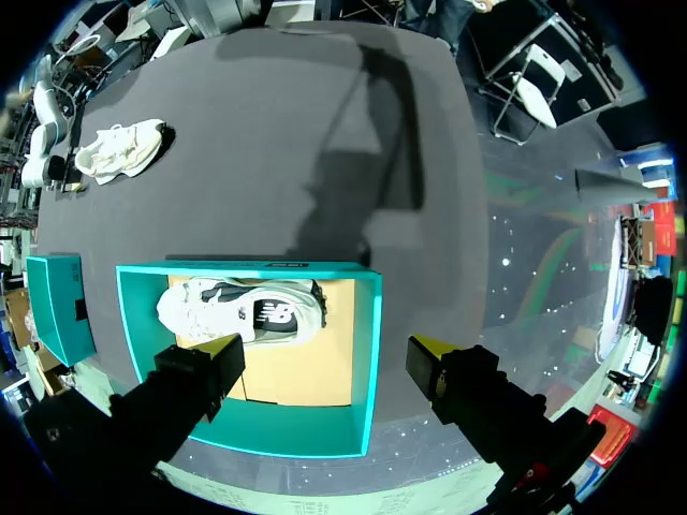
Guess how far the surface at 334,224 is from the lens. Give it in centimetres. 37.4 cm
What's the range from the camera to the surface at 462,121, in centimetres? 38.1 cm
I'm checking: the surface at 309,160 further than 70 cm from the camera? (Y/N) N
So how far away from us is the surface at 302,416 in this picture, in centimetres? 34.4 cm
Between the surface at 167,114 and the surface at 218,428, what's closest to the camera? the surface at 218,428
Find the distance between the surface at 399,279 and the camera. Give it in centimetres. 38.6 cm
Can you estimate how far the surface at 309,160 is from the surface at 167,114, in centimetres? 37.8 cm
The surface at 399,279 from the surface at 462,121, distance, in centimetres? 37.8 cm
